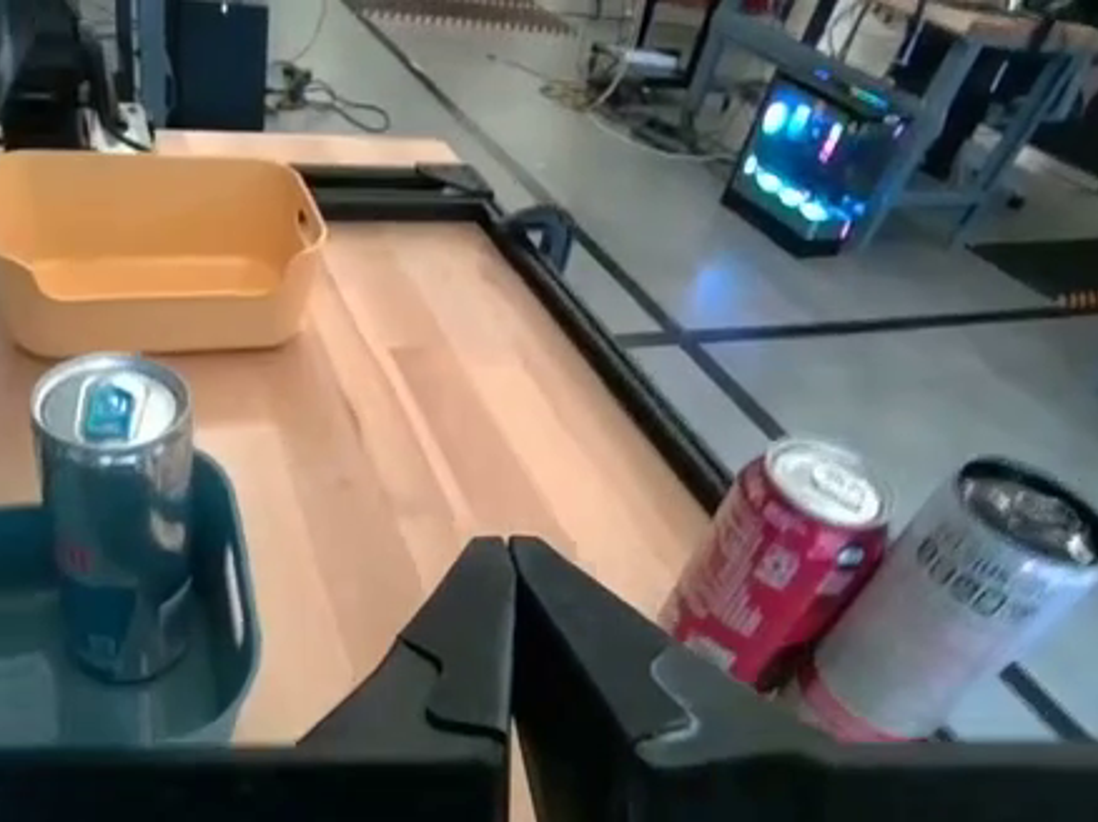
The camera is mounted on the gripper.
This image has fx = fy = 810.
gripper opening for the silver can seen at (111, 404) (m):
0.046
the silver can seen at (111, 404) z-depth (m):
0.276
